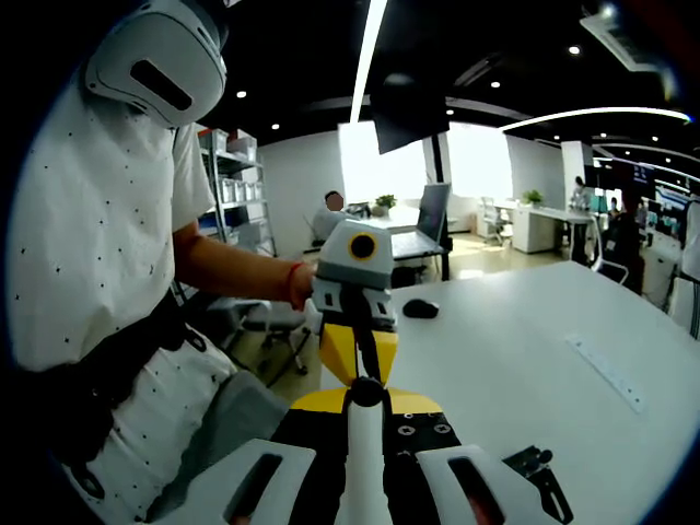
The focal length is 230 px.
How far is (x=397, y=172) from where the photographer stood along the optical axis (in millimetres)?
3970

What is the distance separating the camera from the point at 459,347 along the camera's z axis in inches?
18.57

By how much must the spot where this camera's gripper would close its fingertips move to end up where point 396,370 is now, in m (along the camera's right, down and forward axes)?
(0.066, 0.118, 0.315)

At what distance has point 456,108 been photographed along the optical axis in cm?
343.7

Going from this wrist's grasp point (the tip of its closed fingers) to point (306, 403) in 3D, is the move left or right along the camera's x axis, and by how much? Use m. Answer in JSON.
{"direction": "left", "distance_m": 0.026}

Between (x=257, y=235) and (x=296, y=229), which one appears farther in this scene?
(x=296, y=229)

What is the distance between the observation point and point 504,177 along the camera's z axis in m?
4.130

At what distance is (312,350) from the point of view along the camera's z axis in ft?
5.672

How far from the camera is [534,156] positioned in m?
3.872

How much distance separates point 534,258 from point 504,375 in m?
3.661

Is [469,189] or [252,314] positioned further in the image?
[469,189]

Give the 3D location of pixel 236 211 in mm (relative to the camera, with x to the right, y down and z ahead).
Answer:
(-1646, -913, 2666)

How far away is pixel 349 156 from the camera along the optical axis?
12.598 feet

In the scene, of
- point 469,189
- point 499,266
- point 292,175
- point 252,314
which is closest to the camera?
point 252,314

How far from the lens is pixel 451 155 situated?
402.0cm

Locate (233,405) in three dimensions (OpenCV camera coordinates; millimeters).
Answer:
(-166, 161, 237)

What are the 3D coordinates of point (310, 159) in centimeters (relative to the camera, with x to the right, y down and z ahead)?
(-94.4, -223.5, 379.3)

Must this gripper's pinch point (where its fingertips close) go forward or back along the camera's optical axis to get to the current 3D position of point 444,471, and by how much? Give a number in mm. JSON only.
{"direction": "back", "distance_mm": 81}

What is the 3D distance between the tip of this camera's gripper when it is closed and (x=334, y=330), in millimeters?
54

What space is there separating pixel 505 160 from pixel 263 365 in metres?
5.747

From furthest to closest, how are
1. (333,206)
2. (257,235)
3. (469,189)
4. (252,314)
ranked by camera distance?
(469,189), (333,206), (257,235), (252,314)

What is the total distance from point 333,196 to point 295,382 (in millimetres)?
2817

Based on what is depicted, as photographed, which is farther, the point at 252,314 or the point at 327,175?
the point at 327,175

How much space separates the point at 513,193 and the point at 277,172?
5065 mm

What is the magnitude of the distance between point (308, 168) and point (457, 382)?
4288 millimetres

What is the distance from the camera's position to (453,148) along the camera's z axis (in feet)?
12.994

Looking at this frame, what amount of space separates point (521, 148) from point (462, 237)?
2844mm
